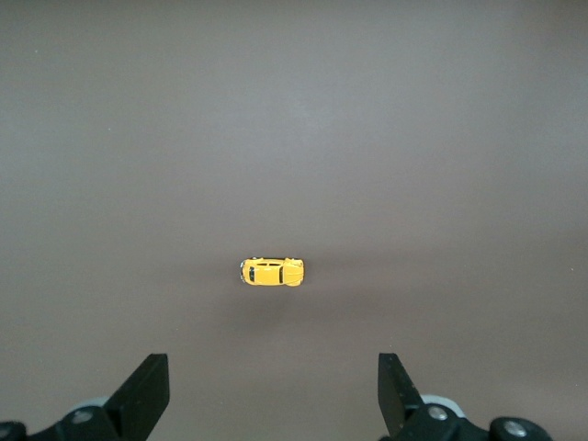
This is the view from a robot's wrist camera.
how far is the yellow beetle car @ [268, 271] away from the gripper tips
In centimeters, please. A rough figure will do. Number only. 44
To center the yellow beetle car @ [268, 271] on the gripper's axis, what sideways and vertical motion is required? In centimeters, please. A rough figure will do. 4 left and 5 down
